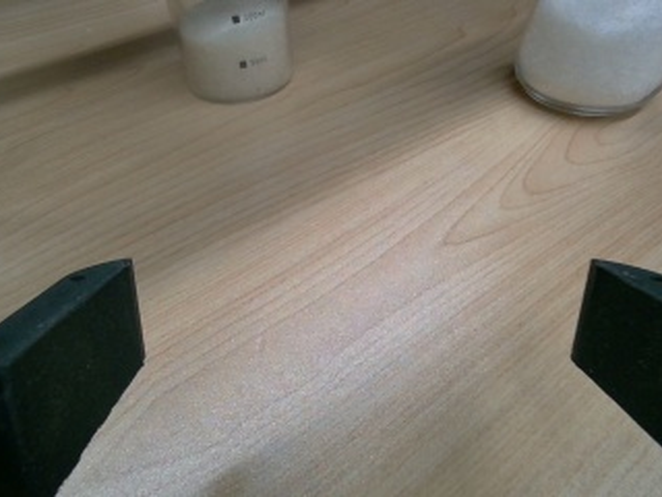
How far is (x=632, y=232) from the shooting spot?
0.23 meters

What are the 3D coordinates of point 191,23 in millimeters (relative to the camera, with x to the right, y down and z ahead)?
(-94, -150, 295)

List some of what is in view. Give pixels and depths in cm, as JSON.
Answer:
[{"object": "marked jar", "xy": [232, 48], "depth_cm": 30.2}, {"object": "wider jar", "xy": [603, 52], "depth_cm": 27.5}]

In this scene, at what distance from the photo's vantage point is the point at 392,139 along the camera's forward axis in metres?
0.29

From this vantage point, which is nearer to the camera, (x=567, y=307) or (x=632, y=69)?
(x=567, y=307)

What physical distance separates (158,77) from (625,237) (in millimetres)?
334

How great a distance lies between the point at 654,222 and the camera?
0.766 feet

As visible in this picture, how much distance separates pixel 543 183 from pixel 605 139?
0.215 feet

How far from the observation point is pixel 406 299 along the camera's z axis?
202mm

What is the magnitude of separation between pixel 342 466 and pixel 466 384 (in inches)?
2.24

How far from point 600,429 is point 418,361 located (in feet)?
0.22

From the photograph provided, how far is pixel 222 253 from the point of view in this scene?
0.22m

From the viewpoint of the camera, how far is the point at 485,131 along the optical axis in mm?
292

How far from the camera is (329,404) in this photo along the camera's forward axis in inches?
6.64

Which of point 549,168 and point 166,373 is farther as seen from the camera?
point 549,168

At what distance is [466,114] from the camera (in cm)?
30.5

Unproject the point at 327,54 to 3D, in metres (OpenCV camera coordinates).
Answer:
(-0.003, -0.159, 0.370)
